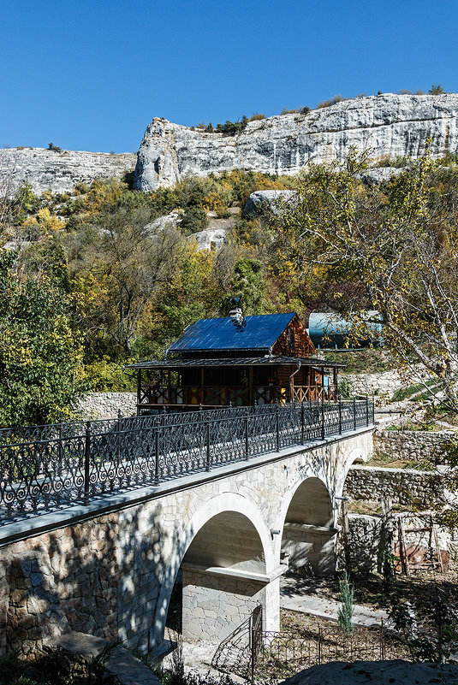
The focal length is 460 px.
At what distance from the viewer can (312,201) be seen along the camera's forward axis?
1329 centimetres

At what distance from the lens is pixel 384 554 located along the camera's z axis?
1384cm

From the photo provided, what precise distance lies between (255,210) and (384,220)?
38.2 metres

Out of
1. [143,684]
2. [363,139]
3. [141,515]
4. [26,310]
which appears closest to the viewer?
[143,684]

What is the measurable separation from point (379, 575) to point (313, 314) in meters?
20.0

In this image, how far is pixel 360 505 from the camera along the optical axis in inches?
682

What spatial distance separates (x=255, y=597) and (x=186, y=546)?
437 cm

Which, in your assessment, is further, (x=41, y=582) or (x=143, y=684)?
(x=41, y=582)

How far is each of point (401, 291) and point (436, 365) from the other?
311cm

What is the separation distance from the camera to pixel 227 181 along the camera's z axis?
6512 centimetres

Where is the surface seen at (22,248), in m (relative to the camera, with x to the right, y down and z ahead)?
(-6.75, -3.08, 14.91)

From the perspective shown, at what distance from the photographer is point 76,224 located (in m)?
51.3

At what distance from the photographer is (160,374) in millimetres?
22859

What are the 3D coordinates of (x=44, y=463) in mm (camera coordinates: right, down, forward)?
(-2266, 1489, 5582)

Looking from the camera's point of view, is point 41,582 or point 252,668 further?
point 252,668

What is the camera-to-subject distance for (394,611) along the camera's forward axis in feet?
14.7

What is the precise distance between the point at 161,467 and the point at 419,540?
11.1 m

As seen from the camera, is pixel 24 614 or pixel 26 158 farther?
pixel 26 158

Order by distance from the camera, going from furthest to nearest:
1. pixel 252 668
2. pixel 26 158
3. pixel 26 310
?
pixel 26 158 → pixel 26 310 → pixel 252 668

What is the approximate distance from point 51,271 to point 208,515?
545 inches

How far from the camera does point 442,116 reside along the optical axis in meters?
60.3

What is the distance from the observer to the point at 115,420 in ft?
31.7

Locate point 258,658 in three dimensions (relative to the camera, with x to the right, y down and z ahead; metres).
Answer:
(0.63, 6.80, 9.81)
